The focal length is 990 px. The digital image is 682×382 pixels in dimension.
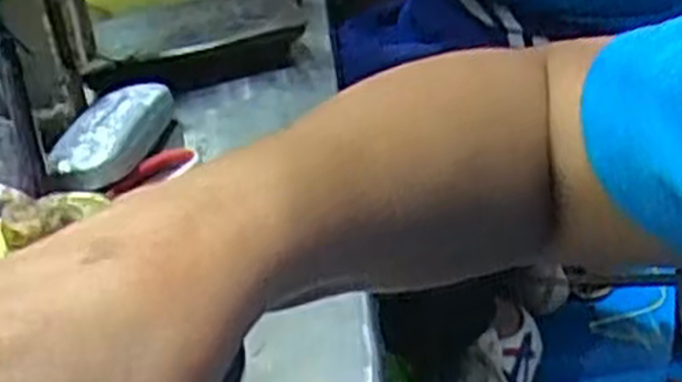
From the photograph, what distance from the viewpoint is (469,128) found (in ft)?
1.066

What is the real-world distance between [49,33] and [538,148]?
1.703ft

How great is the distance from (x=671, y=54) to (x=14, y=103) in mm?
510

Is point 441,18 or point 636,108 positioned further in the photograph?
point 441,18

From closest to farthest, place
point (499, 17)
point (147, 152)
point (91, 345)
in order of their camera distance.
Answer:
point (91, 345), point (147, 152), point (499, 17)

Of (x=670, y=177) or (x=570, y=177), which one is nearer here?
(x=670, y=177)

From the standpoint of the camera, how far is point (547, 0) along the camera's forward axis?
0.982 meters

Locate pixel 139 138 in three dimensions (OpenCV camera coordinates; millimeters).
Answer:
(-156, -40, 774)

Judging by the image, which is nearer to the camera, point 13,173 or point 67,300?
point 67,300

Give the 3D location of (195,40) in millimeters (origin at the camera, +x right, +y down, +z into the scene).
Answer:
(-135, -139, 925)

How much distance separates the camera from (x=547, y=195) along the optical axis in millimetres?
343

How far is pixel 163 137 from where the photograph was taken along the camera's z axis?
2.730ft

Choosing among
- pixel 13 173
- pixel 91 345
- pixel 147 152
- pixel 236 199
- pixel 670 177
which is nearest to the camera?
pixel 91 345

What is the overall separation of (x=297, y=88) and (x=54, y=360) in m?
0.709

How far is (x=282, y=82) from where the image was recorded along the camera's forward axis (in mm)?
889

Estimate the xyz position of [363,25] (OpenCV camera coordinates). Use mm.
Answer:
(29, -208, 1245)

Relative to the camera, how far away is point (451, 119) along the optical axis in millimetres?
322

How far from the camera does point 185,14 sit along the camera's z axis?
3.181 ft

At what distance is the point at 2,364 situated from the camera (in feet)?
0.582

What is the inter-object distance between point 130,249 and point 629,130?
0.557ft

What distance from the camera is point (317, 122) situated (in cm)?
27.4

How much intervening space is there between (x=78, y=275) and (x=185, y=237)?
0.025 meters

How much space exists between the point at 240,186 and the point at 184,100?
64.2 cm
